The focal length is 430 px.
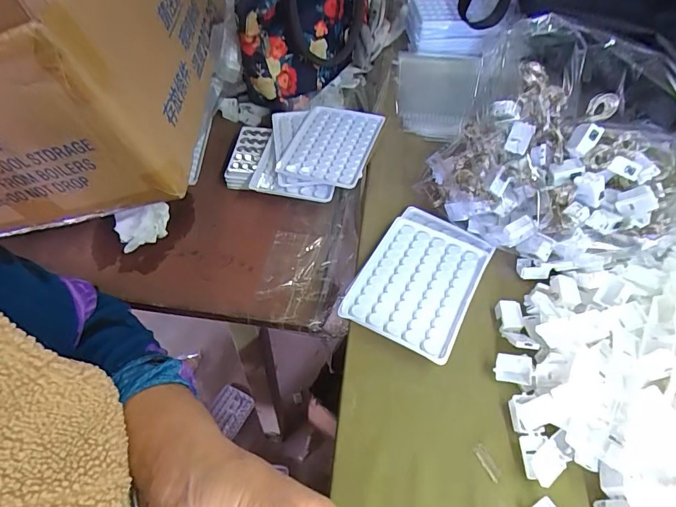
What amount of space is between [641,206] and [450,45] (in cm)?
38.4

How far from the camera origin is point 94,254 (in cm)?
44.6

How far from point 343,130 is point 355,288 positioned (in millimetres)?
232

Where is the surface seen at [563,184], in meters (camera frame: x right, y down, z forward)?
(0.189, -0.058, 0.361)

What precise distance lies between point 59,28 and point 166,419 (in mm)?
270

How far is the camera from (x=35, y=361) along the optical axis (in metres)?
0.218

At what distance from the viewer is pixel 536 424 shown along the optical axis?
1.004ft

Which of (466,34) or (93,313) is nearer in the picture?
(93,313)

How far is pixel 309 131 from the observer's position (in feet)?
1.699

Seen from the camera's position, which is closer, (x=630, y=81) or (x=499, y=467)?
(x=499, y=467)

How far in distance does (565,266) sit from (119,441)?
14.26 inches

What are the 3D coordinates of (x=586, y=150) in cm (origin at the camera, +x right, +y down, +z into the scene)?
(20.8, -8.6, 35.9)

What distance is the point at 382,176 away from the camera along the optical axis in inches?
18.86

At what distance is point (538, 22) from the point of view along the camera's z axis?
0.367m

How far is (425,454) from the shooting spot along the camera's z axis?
0.301 m

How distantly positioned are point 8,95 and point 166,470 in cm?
28.2

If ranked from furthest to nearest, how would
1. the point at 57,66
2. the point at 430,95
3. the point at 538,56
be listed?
the point at 430,95, the point at 538,56, the point at 57,66

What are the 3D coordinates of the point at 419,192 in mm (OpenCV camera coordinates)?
(85, -63, 448)

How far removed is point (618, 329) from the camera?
326mm

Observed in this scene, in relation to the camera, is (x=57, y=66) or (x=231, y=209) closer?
(x=57, y=66)

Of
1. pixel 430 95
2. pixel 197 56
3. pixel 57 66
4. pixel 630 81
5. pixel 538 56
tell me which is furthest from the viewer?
pixel 430 95

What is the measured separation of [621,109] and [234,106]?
1.508ft

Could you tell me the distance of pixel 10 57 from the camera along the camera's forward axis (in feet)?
0.936
